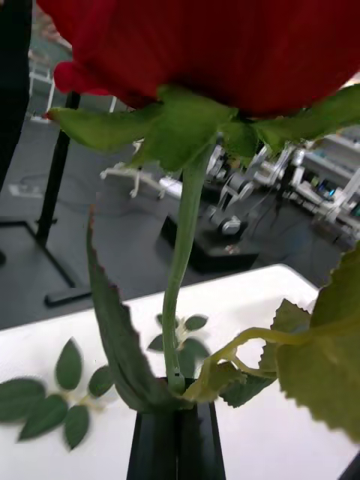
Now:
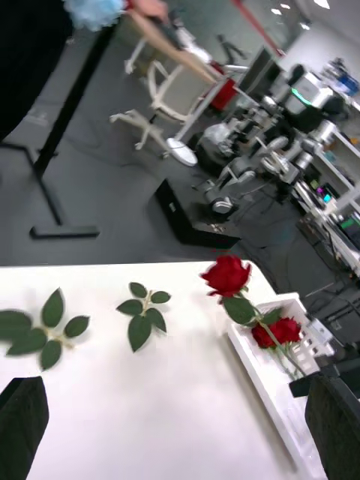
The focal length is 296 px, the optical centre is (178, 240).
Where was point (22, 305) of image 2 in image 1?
[30, 370]
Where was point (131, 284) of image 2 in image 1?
[158, 316]
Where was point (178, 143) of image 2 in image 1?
[170, 181]
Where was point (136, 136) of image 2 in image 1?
[128, 185]
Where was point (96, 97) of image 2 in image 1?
[82, 161]
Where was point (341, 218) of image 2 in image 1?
[353, 206]
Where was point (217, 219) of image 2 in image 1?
[230, 241]
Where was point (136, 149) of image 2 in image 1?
[132, 197]
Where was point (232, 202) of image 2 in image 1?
[239, 220]
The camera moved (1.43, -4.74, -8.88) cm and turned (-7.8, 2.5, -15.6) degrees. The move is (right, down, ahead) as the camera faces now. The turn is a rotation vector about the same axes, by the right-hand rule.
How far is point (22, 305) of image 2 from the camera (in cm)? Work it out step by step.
Match in image 1: (30, 370)
Lens distortion: small
Without the rotation = (30, 370) rotated by (7.8, -2.5, 15.6) degrees = (-4, 283)
Parallax in x = -4 - 22 = -26 px
Pixels from centre = -4 - 178 = -182 px
Depth = (focal length * move right - pixels from centre * move ahead) / parallax = (296 * 1.43 - (-182) * (-8.88)) / (-26) = (423.28 - 1616.16) / (-26) = -1192.88 / (-26) = 45.9 cm
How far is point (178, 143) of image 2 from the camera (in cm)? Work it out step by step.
Match in image 1: (170, 181)
Lens distortion: small
Without the rotation = (170, 181) rotated by (7.8, -2.5, 15.6) degrees = (179, 136)
Parallax in y = 136 - 143 = -7 px, too small to triangulate
Estimated depth: about 373.5 cm
